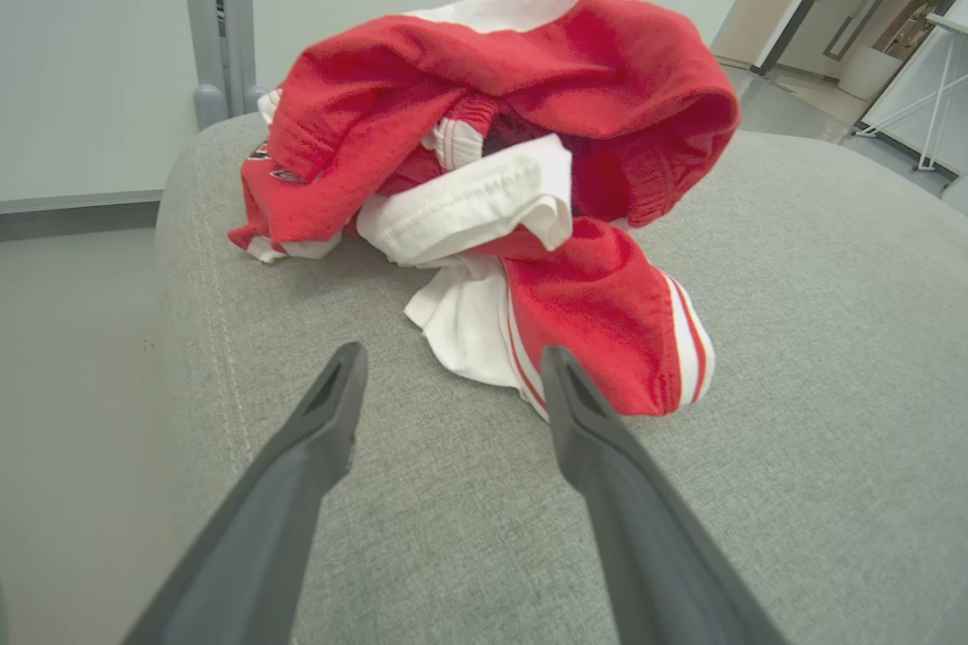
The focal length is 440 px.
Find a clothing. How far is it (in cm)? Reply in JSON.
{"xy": [580, 83], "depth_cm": 16.7}
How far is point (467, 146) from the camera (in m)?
0.178
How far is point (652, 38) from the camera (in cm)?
15.0
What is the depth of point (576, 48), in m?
0.172
